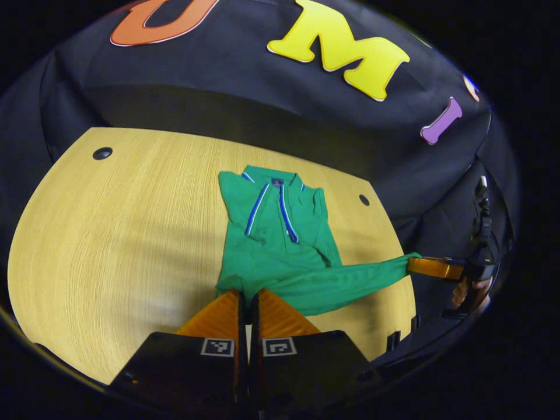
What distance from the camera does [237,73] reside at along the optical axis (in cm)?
28.3

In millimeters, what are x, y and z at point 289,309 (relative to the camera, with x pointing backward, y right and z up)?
(-109, 9, -75)

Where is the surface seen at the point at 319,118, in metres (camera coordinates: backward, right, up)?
(-0.411, 0.108, 0.260)

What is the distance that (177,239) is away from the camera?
243 mm

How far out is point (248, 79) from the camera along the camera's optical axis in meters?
0.296

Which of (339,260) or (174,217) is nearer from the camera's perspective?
(174,217)

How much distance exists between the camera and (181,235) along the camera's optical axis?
0.821 ft

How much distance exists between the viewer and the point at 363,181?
64.8 cm

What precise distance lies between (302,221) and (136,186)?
0.328m

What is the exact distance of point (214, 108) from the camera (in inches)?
13.94

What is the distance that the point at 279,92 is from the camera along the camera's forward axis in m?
0.338

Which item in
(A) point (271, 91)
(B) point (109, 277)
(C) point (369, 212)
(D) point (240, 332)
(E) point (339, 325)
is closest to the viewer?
(D) point (240, 332)

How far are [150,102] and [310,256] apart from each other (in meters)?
0.524

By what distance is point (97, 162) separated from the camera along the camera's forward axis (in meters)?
0.239

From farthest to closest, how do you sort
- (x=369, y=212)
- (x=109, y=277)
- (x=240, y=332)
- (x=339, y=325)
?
(x=369, y=212) → (x=339, y=325) → (x=109, y=277) → (x=240, y=332)

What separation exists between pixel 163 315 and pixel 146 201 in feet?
0.685

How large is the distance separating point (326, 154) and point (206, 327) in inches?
21.59

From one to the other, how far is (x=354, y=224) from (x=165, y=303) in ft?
1.469

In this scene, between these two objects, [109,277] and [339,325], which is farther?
[339,325]

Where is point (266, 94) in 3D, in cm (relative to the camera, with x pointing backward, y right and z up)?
(-33.8, -1.8, 28.8)

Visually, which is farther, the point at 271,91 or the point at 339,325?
the point at 271,91

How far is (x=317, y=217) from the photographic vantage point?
395 millimetres

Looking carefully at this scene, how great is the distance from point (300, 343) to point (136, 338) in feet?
0.720
